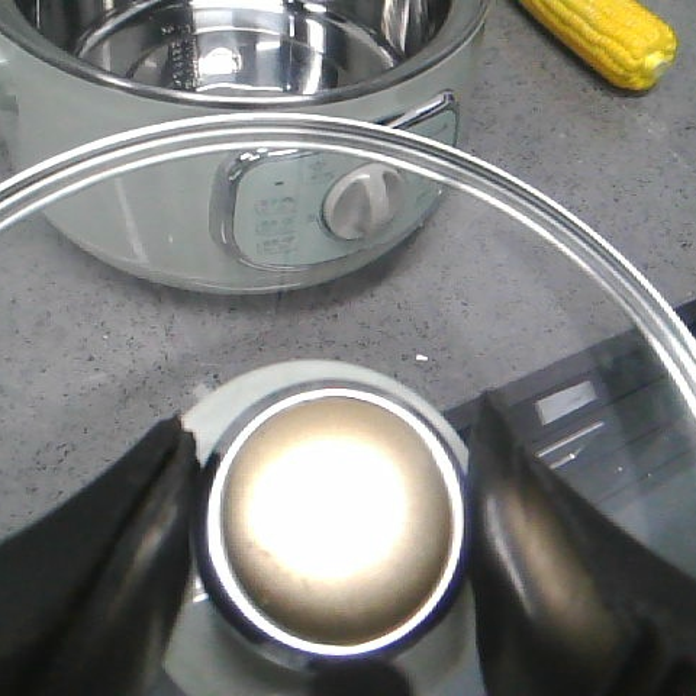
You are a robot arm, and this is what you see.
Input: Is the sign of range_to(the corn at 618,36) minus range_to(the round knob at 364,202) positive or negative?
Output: positive
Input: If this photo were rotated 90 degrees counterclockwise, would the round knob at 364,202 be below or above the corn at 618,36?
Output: below
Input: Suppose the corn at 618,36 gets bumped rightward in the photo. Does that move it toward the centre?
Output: no
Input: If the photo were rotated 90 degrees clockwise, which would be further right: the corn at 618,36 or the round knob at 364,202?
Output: the corn
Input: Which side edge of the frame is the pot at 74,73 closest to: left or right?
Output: left
